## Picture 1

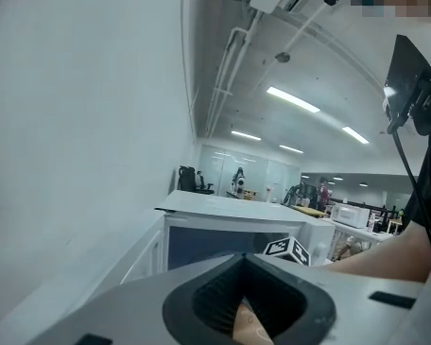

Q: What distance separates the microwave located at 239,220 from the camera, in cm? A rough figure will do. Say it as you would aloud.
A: Twenty-eight centimetres
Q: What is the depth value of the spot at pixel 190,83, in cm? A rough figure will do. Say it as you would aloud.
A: One hundred ninety-two centimetres
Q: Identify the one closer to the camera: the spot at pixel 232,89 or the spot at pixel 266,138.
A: The spot at pixel 232,89
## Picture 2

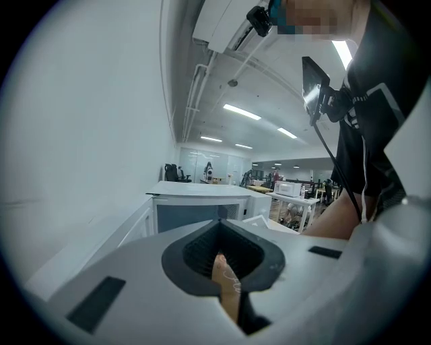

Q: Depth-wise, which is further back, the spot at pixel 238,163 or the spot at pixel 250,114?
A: The spot at pixel 238,163
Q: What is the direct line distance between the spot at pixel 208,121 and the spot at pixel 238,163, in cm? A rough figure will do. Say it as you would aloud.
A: Two hundred seventy-eight centimetres
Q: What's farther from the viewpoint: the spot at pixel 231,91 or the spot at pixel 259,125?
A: The spot at pixel 259,125
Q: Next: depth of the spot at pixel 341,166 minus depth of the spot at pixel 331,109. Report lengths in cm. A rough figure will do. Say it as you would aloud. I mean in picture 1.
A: One hundred three centimetres
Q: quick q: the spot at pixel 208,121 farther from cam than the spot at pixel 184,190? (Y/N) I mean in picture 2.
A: Y
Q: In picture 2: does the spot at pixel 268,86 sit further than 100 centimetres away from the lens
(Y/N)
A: Y
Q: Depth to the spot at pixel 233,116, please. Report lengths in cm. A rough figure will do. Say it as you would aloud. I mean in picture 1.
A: Five hundred forty-four centimetres
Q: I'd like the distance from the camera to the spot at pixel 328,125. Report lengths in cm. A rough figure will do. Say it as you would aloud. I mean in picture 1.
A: Three hundred eighty-one centimetres
